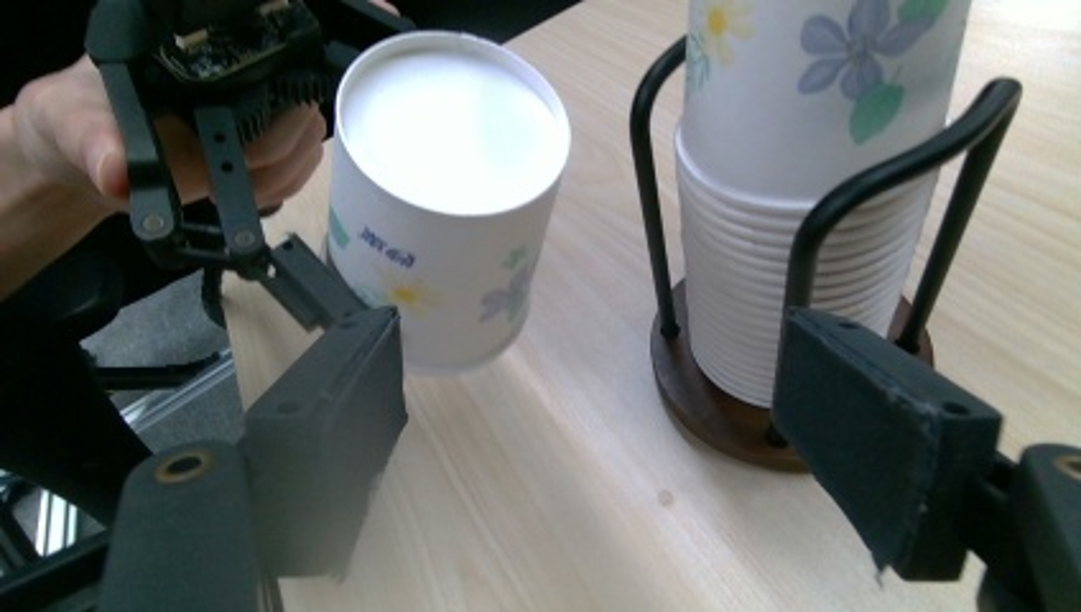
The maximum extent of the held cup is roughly 9.2 cm.
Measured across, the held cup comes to 5.2 cm.
